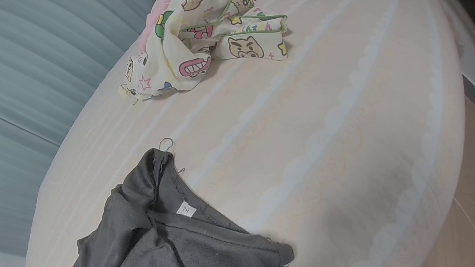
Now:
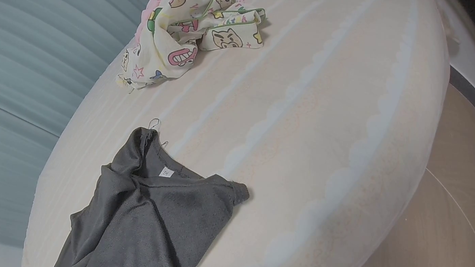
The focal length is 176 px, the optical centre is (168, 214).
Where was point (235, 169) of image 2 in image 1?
[272, 216]
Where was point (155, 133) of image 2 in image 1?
[171, 156]
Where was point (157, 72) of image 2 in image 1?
[166, 83]
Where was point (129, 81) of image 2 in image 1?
[133, 92]
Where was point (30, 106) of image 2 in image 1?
[29, 114]
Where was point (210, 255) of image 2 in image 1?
out of view
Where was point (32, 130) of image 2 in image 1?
[32, 138]
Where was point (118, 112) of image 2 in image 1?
[122, 126]
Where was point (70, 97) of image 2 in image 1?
[69, 104]
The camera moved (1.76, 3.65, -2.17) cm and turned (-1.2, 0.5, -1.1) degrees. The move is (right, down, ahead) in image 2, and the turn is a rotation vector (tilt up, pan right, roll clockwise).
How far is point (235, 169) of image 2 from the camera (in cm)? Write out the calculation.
Same point in image 1: (272, 216)
Lens distortion: too large to triangulate
Estimated depth ≈ 13.5 cm
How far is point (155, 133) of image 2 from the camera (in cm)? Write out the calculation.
Same point in image 1: (171, 156)
Lens distortion: too large to triangulate
Estimated depth ≈ 22.2 cm
